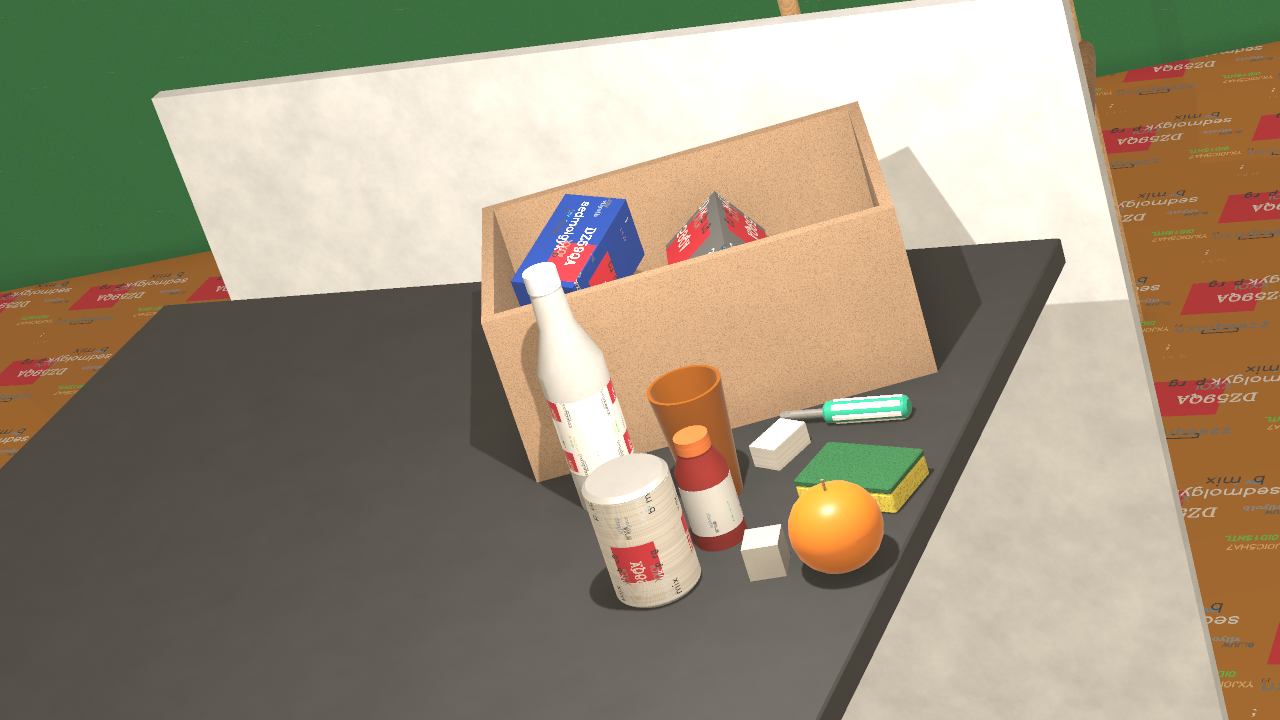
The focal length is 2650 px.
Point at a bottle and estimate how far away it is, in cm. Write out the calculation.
Location: (707, 491)
Edge pixels: (687, 427), (725, 549)
Size in pixels = sqrt((725 - 687)**2 + (549 - 427)**2) = 128 px
Physical size ~ 11.1 cm
Distance = focal length * physical size / size in pixels = 2650 * 11.1 / 128 = 229.8 cm
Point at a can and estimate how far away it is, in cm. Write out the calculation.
Location: (641, 530)
Edge pixels: (617, 457), (666, 603)
Size in pixels = sqrt((666 - 617)**2 + (603 - 457)**2) = 154 px
Physical size ~ 12.7 cm
Distance = focal length * physical size / size in pixels = 2650 * 12.7 / 154 = 218.5 cm
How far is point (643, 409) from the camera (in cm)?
240.6
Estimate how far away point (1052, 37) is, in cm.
260.6
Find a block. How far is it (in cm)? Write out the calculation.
Location: (765, 552)
Edge pixels: (761, 527), (769, 578)
Size in pixels = sqrt((769 - 761)**2 + (578 - 527)**2) = 52 px
Physical size ~ 4.3 cm
Distance = focal length * physical size / size in pixels = 2650 * 4.3 / 52 = 219.1 cm
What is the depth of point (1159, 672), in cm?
296.9
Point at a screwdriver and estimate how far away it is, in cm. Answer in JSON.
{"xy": [858, 409], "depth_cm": 235.1}
